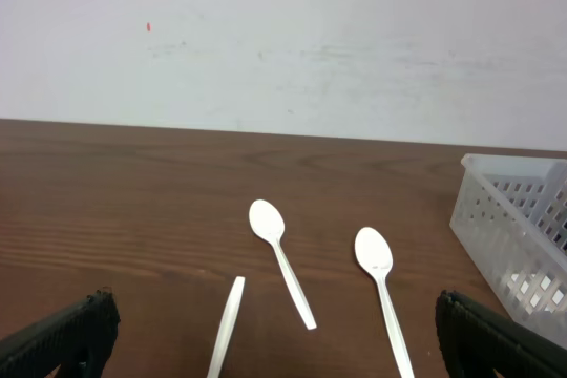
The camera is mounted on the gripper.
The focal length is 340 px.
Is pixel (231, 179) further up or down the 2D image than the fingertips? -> up
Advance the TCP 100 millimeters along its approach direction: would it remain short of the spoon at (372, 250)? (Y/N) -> Y
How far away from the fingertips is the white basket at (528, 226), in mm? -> 271 millimeters
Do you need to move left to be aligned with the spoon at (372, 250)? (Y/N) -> N
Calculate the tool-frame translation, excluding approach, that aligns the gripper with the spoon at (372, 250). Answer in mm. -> 103 millimeters right, 141 millimeters down
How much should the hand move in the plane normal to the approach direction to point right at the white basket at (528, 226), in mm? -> 206 millimeters right, 73 millimeters down
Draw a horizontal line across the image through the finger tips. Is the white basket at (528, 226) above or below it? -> above
